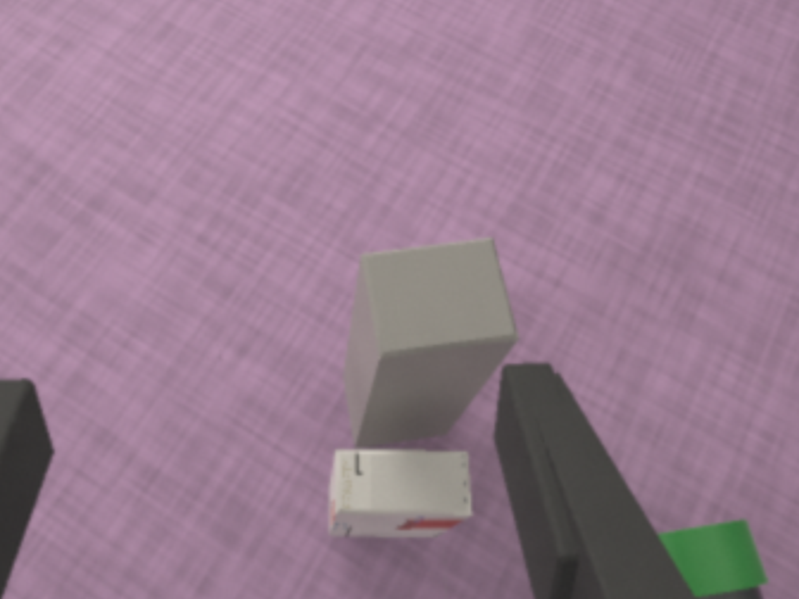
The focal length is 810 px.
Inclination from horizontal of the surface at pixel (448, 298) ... 0°
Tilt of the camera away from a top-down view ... 22°
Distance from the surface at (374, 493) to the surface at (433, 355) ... 4 cm
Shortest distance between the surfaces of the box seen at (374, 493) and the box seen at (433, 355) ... 1 cm
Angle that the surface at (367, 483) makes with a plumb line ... 90°
